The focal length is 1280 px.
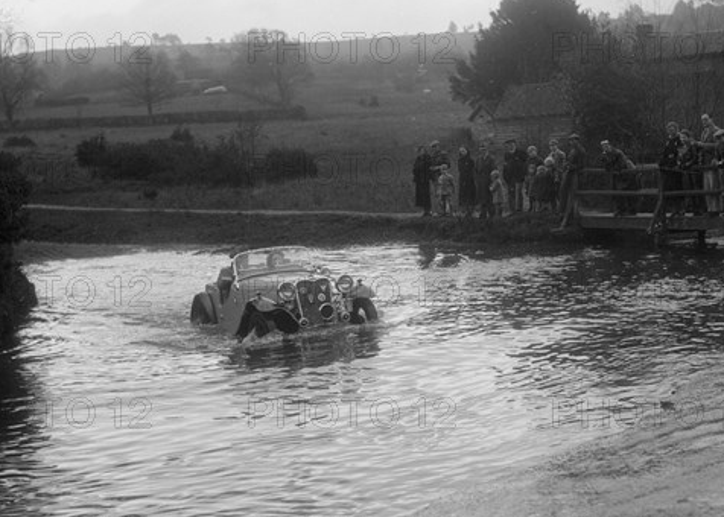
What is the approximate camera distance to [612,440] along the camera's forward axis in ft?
38.8

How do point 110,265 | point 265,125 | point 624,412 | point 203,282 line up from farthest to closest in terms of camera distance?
1. point 265,125
2. point 110,265
3. point 203,282
4. point 624,412

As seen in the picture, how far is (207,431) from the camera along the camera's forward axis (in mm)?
13957

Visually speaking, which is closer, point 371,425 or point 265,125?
point 371,425

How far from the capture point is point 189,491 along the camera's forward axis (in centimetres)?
1164

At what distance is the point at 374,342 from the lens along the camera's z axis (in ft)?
62.3

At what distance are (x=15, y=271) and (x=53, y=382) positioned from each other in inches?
366

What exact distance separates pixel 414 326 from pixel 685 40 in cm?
2482

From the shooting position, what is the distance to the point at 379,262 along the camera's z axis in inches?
1197

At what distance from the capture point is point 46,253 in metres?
40.0

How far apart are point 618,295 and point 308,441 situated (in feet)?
34.8

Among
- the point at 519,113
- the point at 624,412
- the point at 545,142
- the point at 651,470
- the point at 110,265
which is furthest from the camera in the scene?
the point at 519,113

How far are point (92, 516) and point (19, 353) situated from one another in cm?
1005

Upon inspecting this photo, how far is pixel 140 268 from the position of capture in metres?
33.7

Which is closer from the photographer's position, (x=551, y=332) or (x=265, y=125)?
(x=551, y=332)

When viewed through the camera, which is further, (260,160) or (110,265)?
(260,160)

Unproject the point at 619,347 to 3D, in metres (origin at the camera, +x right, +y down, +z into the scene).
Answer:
(3.44, 1.19, 17.10)

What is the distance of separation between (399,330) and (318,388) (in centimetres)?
441

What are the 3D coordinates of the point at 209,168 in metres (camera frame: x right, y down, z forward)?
(-6.35, -3.76, 53.47)

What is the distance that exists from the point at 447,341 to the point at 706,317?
3.93m

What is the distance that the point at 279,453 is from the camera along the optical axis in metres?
12.7

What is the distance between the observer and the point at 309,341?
62.9ft

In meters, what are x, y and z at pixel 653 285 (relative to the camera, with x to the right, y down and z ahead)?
(5.32, 0.49, 23.35)
